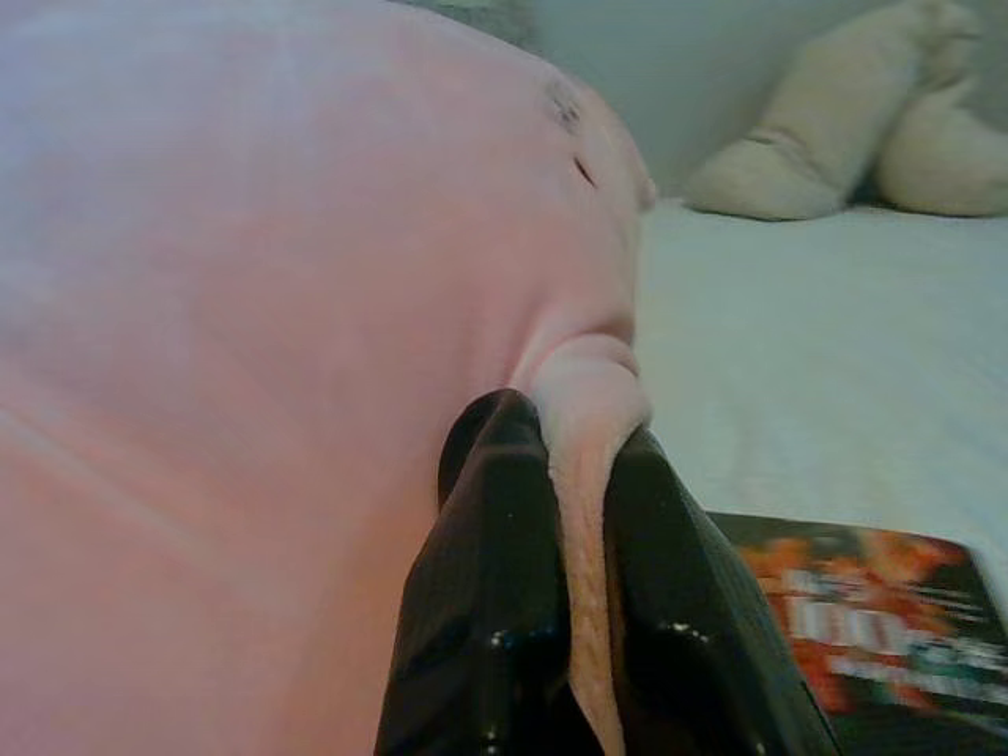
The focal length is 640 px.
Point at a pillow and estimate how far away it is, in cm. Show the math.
Position in the image: (799, 164)
Edges: (787, 73), (875, 149)
Span in pixels = sqrt((875 - 787)**2 + (149 - 73)**2) = 116 px
Real span ~ 19.2 cm
Distance = focal length * real span / span in pixels = 640 * 19.2 / 116 = 105.9 cm
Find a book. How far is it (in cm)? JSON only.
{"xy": [887, 618], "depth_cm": 27.7}
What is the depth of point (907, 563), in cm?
30.7
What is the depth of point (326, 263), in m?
0.11
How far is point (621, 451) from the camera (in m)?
0.07
